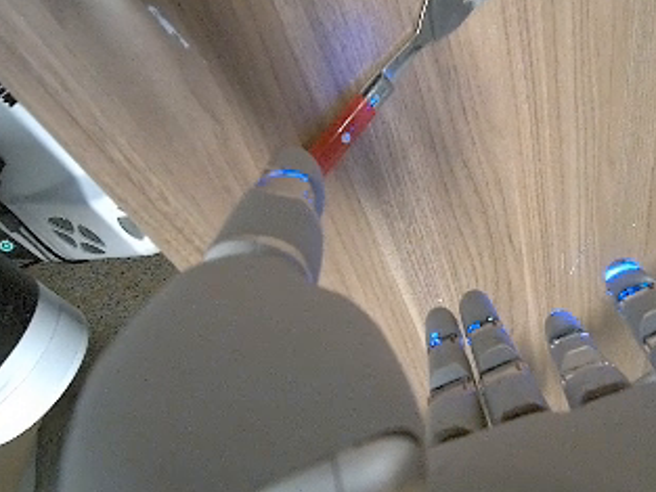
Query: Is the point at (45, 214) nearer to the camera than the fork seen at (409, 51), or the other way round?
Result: The fork seen at (409, 51)
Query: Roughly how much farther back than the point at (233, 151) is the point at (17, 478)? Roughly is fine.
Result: 39 inches
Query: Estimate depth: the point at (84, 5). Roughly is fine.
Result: 8 inches
